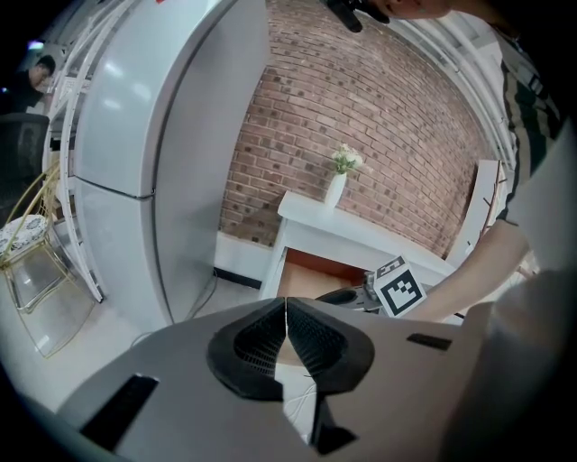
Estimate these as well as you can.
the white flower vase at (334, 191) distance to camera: 70.6 centimeters
